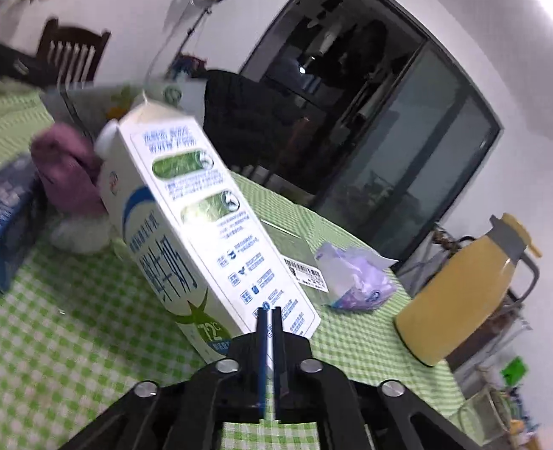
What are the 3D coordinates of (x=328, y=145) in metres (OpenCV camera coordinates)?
(0.678, -1.039, 3.253)

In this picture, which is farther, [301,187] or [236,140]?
[301,187]

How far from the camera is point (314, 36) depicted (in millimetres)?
2666

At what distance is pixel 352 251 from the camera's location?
1.280 feet

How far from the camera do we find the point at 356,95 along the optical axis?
2843 mm

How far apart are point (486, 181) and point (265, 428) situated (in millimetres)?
2973

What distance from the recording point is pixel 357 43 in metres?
2.084

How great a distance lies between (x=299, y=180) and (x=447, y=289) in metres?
3.256

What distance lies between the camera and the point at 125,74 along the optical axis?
1235 mm

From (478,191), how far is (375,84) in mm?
1700

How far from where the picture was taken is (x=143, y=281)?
0.225 metres

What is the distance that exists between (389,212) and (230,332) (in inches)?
95.00

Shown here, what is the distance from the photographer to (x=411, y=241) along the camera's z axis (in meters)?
2.460

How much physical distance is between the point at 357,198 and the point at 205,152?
2.185 m

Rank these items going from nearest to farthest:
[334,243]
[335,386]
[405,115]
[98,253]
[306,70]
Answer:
[335,386] < [98,253] < [334,243] < [405,115] < [306,70]

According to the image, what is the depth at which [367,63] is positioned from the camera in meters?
2.212

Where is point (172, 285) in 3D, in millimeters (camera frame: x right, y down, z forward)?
(-66, 37, 154)

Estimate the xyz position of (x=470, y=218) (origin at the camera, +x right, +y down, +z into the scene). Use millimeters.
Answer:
(2087, -124, 2247)

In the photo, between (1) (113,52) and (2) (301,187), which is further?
(2) (301,187)

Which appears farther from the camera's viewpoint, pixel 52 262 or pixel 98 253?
pixel 98 253

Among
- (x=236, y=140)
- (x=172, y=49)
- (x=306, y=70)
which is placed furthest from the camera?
(x=306, y=70)

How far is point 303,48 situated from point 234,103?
8.769ft

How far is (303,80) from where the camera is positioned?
121.36 inches
